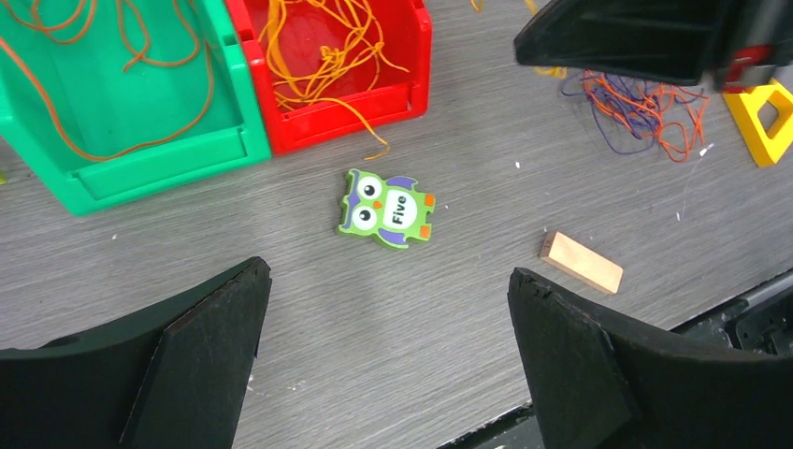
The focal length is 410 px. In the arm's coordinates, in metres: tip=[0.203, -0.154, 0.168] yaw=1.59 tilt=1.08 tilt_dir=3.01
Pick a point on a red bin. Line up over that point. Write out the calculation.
Red bin: at (395, 102)
Spot straight below the gripper: (331, 289)
Gap right in the image ≈ 0.036 m
Gap up in the image ≈ 0.131 m
Image right, in the arm's axes = (cos(yaw), sin(yaw)) = (cos(1.59), sin(1.59)) = (-0.019, 1.000)
Image up, in the arm's axes = (-sin(yaw), cos(yaw)) = (-1.000, -0.019)
Move = gap right × image right + gap up × image up = 0.036 × (-0.019, 1.000) + 0.131 × (-1.000, -0.019) = (-0.132, 0.034) m
Goal = tip + move = (0.203, -0.154) + (-0.132, 0.034) = (0.071, -0.120) m
Distance to move = √((-0.132)² + 0.034²) = 0.136 m
Already lined up (within 0.02 m)? 0.136 ≥ 0.02, so no
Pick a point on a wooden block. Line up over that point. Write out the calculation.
Wooden block: at (563, 253)
Spot straight below the gripper: (331, 289)
Gap right in the image ≈ 0.193 m
Gap up in the image ≈ 0.030 m
Image right, in the arm's axes = (cos(yaw), sin(yaw)) = (cos(1.59), sin(1.59)) = (-0.019, 1.000)
Image up, in the arm's axes = (-sin(yaw), cos(yaw)) = (-1.000, -0.019)
Move = gap right × image right + gap up × image up = 0.193 × (-0.019, 1.000) + 0.030 × (-1.000, -0.019) = (-0.034, 0.192) m
Goal = tip + move = (0.203, -0.154) + (-0.034, 0.192) = (0.169, 0.038) m
Distance to move = √((-0.034)² + 0.192²) = 0.195 m
Already lined up (within 0.02 m)? 0.195 ≥ 0.02, so no
